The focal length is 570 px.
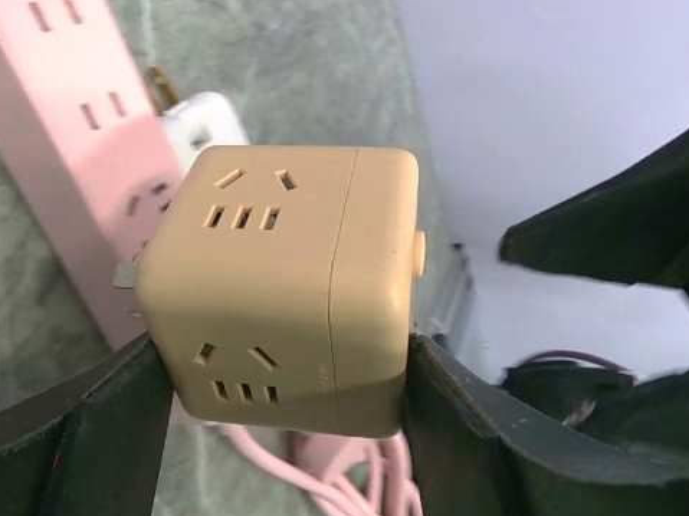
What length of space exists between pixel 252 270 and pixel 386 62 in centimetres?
46.5

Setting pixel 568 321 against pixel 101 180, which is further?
pixel 568 321

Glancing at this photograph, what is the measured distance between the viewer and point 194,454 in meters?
0.219

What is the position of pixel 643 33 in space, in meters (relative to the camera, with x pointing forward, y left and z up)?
(0.557, -0.286, 0.215)

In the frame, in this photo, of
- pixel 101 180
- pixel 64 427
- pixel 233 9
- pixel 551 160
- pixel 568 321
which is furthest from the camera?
pixel 568 321

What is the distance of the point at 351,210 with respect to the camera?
12.1cm

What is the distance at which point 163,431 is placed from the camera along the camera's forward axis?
0.431 feet

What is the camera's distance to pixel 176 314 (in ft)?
0.366

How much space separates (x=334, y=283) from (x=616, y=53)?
22.62 inches

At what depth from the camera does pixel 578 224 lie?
0.610 ft

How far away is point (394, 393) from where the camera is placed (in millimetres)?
123

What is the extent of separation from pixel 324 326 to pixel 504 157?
1.911 ft

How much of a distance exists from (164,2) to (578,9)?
1.525ft

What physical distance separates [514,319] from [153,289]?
68.2 centimetres

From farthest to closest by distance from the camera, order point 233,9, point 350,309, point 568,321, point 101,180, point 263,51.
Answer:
1. point 568,321
2. point 263,51
3. point 233,9
4. point 101,180
5. point 350,309

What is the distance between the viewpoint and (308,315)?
107 mm

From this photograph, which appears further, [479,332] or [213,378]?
[479,332]

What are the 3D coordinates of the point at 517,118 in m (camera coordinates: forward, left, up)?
(0.624, -0.186, 0.151)

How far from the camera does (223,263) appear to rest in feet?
0.362

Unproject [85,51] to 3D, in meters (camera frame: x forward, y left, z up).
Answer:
(0.159, 0.075, 0.060)

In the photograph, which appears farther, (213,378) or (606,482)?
(213,378)

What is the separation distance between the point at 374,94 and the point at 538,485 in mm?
457

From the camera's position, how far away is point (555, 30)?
0.579 metres
